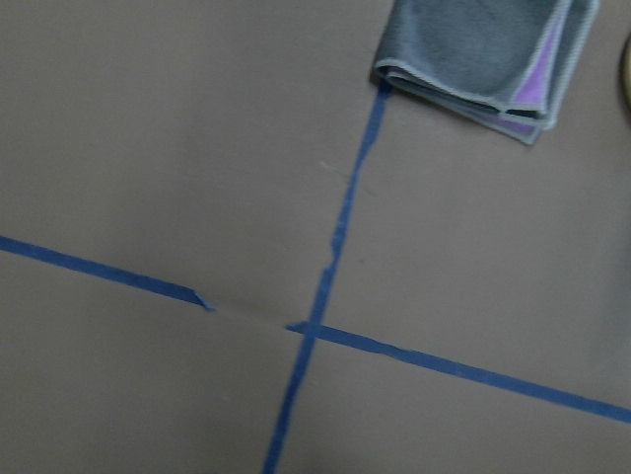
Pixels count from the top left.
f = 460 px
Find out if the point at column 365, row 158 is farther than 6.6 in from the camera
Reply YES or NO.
YES

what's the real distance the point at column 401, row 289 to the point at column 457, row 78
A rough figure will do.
About 6 in

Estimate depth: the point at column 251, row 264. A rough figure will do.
About 13 in

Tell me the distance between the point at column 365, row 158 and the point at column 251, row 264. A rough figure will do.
About 4 in

